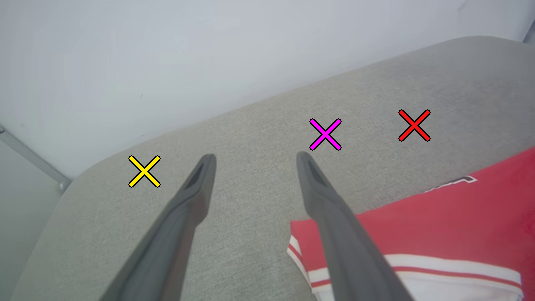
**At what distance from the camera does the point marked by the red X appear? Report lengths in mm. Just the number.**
306

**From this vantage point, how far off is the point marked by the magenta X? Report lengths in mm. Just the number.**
328

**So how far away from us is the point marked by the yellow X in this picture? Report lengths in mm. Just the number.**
364

